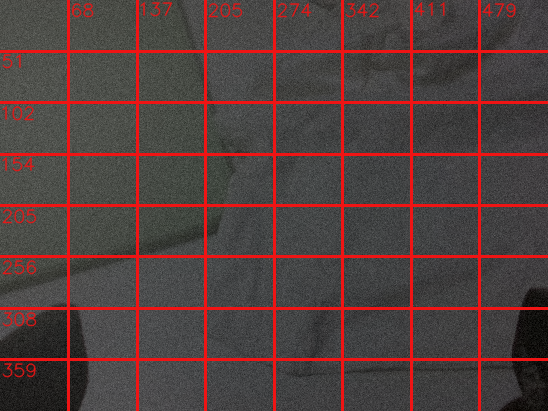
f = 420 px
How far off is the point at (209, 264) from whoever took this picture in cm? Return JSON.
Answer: {"answer_cm": 35}
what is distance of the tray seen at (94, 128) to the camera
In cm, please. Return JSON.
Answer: {"answer_cm": 43}
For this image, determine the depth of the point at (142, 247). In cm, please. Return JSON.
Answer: {"answer_cm": 37}
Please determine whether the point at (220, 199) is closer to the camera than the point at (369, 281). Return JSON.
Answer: {"answer": false}
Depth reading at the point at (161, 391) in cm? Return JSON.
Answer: {"answer_cm": 30}
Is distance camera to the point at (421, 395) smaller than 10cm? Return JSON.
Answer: {"answer": false}
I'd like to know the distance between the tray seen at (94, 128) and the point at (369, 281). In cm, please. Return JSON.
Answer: {"answer_cm": 30}
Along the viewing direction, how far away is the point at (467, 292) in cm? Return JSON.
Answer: {"answer_cm": 32}
